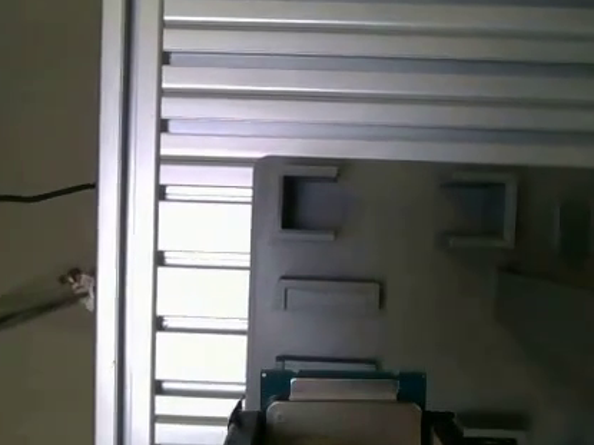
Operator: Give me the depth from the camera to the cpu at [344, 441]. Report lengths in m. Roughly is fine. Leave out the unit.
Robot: 0.15
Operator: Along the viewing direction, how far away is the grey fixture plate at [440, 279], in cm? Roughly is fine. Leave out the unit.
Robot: 33
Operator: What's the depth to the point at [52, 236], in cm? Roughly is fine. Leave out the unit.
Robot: 116
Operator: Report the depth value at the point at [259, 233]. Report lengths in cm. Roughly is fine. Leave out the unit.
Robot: 33
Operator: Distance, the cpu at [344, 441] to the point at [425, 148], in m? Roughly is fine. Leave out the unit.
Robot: 0.22
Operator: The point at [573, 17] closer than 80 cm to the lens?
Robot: yes
